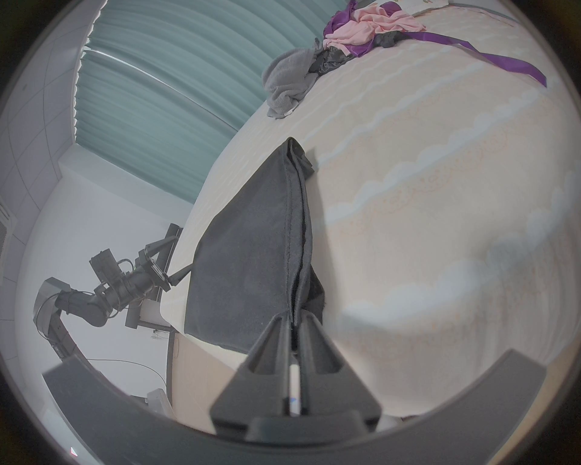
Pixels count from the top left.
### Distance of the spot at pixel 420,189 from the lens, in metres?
0.079 metres

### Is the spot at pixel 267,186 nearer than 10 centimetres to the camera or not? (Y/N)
N

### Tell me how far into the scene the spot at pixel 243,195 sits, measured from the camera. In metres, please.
0.209 metres

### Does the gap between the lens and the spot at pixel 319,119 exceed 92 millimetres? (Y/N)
Y

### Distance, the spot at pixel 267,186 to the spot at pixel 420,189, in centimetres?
14.5 centimetres

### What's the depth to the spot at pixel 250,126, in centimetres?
72.9 centimetres

